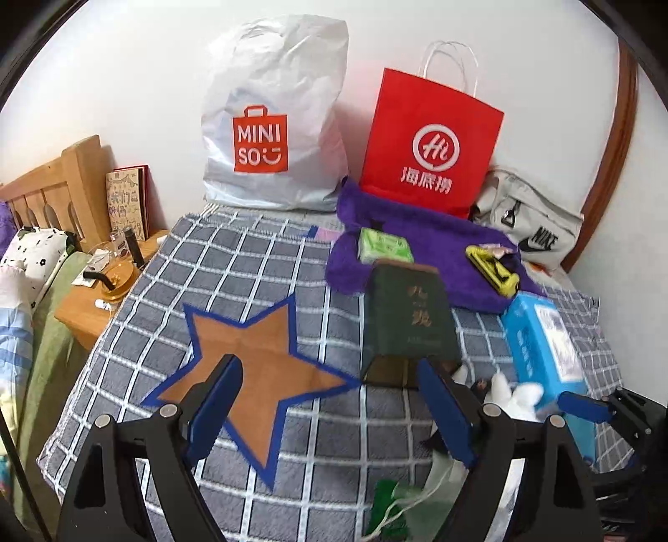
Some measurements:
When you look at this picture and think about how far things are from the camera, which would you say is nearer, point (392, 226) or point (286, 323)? point (286, 323)
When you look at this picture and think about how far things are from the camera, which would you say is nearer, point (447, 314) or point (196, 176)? point (447, 314)
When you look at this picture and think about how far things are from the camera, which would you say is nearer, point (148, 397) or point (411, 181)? point (148, 397)
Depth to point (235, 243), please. 33.5 centimeters
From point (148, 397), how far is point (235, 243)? 23.2 centimeters
